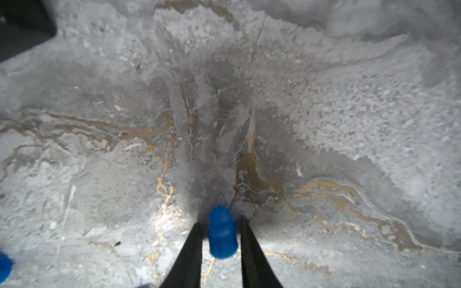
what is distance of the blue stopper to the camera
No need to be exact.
3 in
